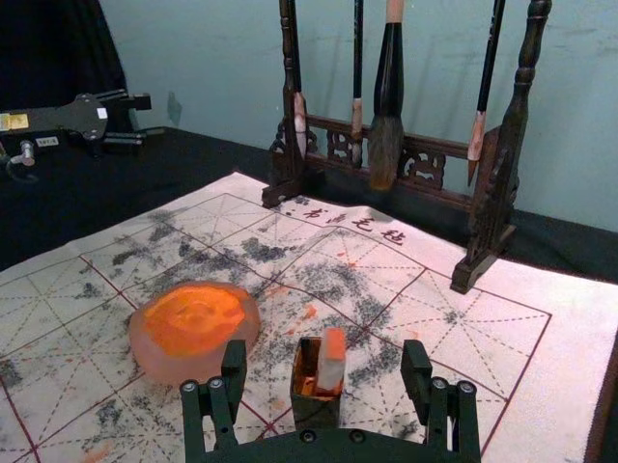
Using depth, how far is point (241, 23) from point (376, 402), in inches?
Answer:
23.5 inches
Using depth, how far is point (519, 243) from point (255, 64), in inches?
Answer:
19.1 inches
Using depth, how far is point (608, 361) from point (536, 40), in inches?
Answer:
8.4 inches
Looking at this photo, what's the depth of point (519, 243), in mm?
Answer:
364 millimeters
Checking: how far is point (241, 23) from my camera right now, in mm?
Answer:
608 millimeters
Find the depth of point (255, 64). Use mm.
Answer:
624 millimeters
